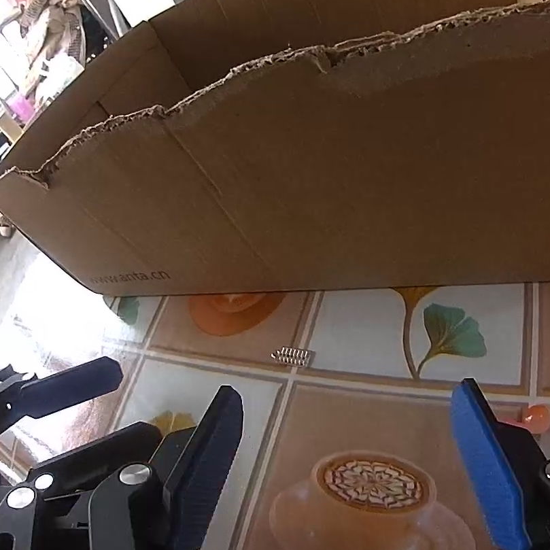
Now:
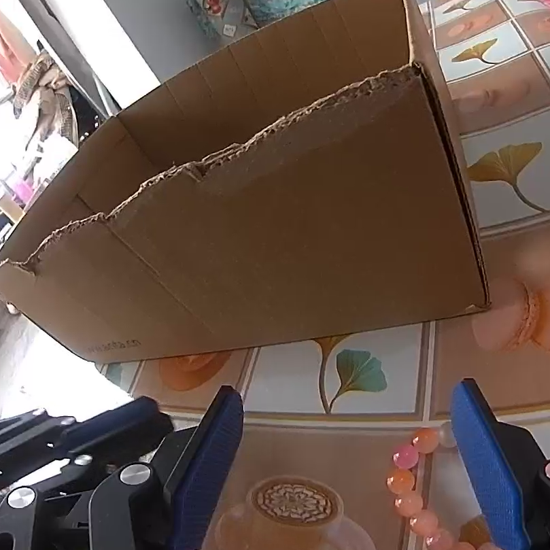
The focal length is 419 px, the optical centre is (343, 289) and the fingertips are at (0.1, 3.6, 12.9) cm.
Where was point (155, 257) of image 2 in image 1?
[218, 173]
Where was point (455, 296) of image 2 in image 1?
out of view
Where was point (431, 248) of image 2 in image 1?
out of view
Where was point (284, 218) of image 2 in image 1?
[418, 142]
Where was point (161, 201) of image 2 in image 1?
[257, 93]
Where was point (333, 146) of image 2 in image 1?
[516, 64]
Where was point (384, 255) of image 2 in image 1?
[519, 204]
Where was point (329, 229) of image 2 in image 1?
[469, 164]
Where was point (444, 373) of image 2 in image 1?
out of view
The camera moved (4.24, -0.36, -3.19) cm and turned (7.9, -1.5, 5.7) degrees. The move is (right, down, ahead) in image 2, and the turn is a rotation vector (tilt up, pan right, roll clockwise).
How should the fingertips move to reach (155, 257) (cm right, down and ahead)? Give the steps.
In image 1: (218, 173)
Lens distortion: too large to triangulate
Depth by eye ~ 16.9 cm
Right of the camera ~ -8.2 cm
Down from the camera ~ -1.4 cm
Offset = (right, down, depth) - fingertips = (-8.2, -1.4, 16.9) - (0.1, 3.6, 12.9) = (-8.3, -5.0, 4.0) cm
Would the fingertips close on that exact spot? no
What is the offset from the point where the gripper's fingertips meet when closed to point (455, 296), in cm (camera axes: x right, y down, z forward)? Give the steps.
In image 1: out of view, so can't triangulate
Depth by eye ~ 17.2 cm
Right of the camera = (x - centre x) * depth / focal length = (455 - 343) * 17.2 / 419 = 4.6 cm
Down from the camera = (y - centre y) * depth / focal length = (296 - 289) * 17.2 / 419 = 0.3 cm
Offset = (right, down, depth) - fingertips = (4.6, 0.3, 17.2) - (0.1, 3.6, 12.9) = (4.5, -3.3, 4.3) cm
Would the fingertips close on that exact spot? no
